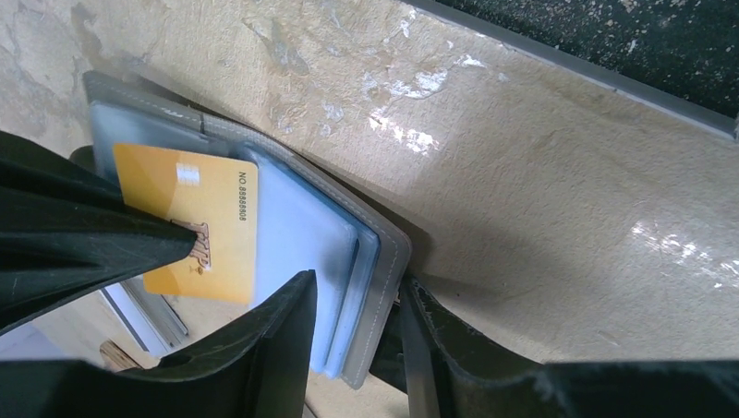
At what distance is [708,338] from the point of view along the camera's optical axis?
10.0 centimetres

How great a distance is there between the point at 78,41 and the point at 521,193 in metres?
0.224

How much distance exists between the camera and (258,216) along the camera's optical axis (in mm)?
167

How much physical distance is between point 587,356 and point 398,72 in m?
0.106

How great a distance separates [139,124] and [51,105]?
0.470 feet

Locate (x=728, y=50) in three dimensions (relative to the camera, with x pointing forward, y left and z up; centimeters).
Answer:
(8.7, -8.1, 3.6)

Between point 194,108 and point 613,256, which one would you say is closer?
point 613,256

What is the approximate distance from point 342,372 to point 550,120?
140 millimetres

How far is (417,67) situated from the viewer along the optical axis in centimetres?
11.1

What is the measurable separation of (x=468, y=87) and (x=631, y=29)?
4.1 cm

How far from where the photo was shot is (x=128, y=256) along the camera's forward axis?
0.163m

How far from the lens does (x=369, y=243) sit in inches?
5.46

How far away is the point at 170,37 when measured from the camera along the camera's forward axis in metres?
0.162

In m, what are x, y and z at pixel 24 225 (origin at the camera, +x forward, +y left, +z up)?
(0.133, 0.114, -0.006)

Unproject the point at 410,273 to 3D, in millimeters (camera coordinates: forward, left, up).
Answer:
(148, -15, -24)

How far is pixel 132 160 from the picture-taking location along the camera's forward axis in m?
0.157

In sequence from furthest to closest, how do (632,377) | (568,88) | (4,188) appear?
(4,188)
(568,88)
(632,377)

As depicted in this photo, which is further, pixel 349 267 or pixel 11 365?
pixel 349 267

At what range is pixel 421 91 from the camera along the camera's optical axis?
0.113m

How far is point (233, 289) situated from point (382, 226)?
94 mm

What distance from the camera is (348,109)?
0.130m

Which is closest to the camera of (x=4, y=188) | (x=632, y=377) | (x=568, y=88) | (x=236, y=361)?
(x=632, y=377)

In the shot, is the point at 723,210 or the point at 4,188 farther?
the point at 4,188
